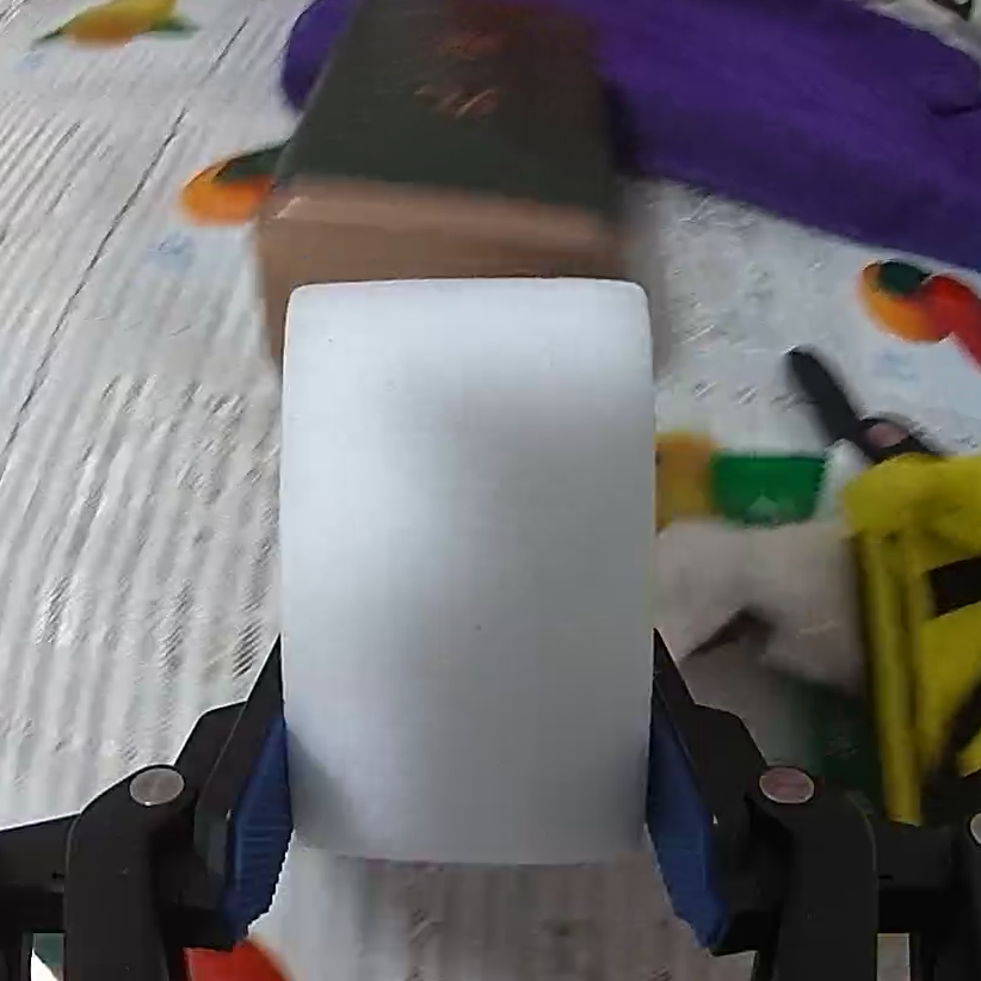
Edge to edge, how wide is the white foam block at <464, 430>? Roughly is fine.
roughly 0.05 metres
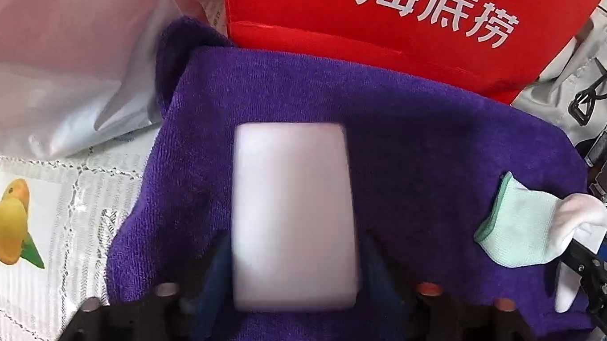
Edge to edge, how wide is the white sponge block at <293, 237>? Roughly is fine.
roughly 0.05 metres
